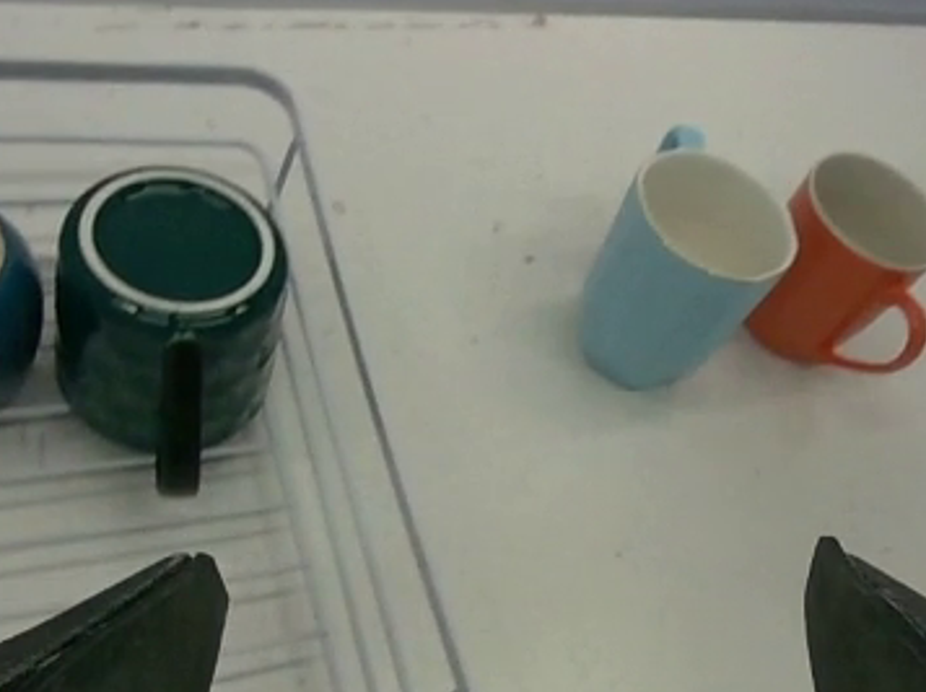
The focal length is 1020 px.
**Question:** Would a block dropped immediately to the image-left of the orange mug crowd the space between the orange mug and the dark teal cup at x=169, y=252?
**Answer:** Yes.

**Question:** Relative to the gripper in the camera image, which side does the orange mug occupy, left or right?
**Answer:** Right.

**Question:** The dark teal cup sits toward which compass direction, east or west, if this photo was taken with the camera level and looking south?
**Answer:** East.

